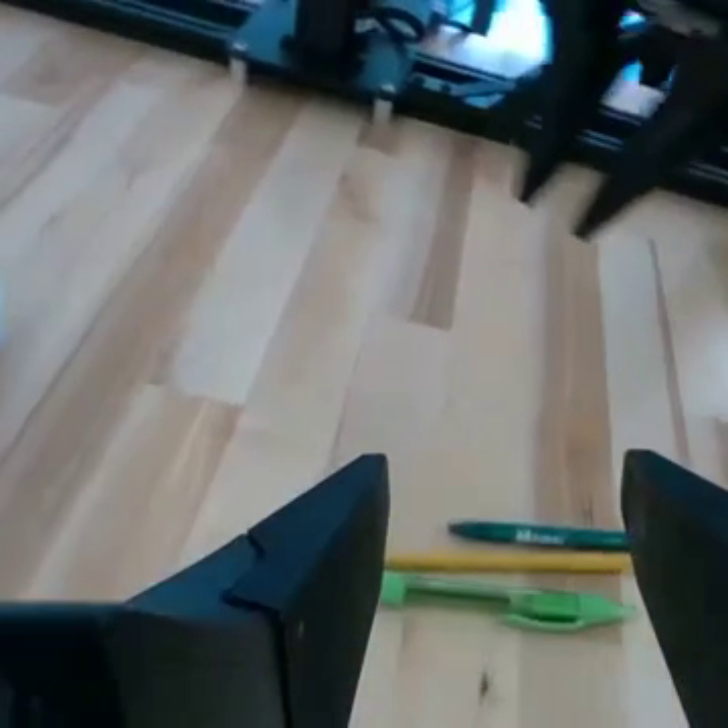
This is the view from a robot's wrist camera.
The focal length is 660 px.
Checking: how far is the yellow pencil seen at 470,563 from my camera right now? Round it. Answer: approximately 27 cm
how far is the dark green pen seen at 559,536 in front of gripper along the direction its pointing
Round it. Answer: approximately 15 cm
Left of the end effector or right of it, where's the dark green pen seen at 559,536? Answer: right
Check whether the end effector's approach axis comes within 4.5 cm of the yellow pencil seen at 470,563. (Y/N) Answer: N
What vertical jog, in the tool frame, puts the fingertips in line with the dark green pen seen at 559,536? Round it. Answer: down 11 cm
